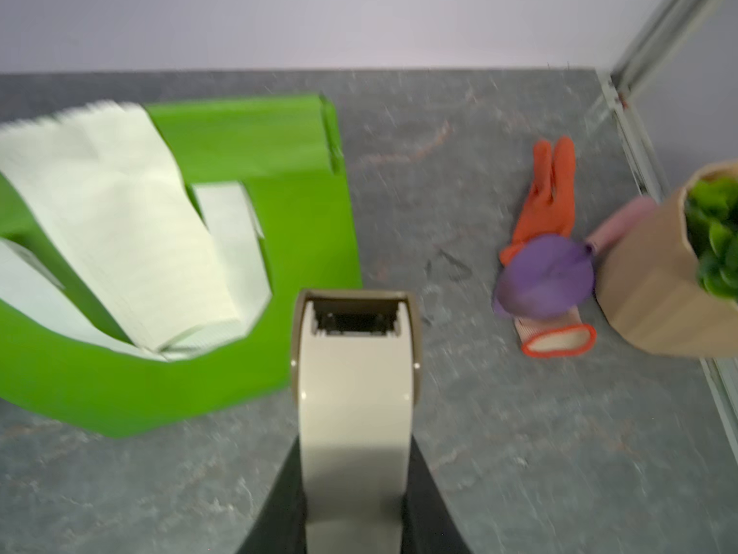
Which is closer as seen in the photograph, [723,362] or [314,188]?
[314,188]

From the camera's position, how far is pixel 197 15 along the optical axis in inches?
15.65

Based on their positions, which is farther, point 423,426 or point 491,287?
point 491,287

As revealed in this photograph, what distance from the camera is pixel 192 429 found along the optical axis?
0.299 metres

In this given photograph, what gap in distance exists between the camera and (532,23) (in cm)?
41.7

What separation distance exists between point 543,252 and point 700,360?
174 millimetres

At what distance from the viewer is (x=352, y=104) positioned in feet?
1.468

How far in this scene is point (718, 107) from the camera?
0.389 metres

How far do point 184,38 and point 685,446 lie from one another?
70.4 cm

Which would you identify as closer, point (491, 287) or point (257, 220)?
point (257, 220)

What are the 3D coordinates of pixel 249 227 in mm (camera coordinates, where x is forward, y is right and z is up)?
(147, -55, 22)

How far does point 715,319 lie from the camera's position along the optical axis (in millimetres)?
253

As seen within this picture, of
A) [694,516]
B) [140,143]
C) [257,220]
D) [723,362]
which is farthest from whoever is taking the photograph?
[723,362]

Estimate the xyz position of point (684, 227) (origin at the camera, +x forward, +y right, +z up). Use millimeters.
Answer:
(257, 233, 34)

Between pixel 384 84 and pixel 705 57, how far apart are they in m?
0.379

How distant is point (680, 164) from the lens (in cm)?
42.0

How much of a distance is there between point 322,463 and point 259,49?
507 millimetres

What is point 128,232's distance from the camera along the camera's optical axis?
13.4cm

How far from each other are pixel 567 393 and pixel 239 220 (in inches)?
13.09

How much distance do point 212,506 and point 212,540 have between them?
0.022m

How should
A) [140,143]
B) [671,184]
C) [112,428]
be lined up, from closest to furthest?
[140,143]
[112,428]
[671,184]

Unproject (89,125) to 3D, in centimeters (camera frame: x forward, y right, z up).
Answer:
(11.4, -10.5, 5.3)

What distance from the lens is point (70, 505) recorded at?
0.898ft
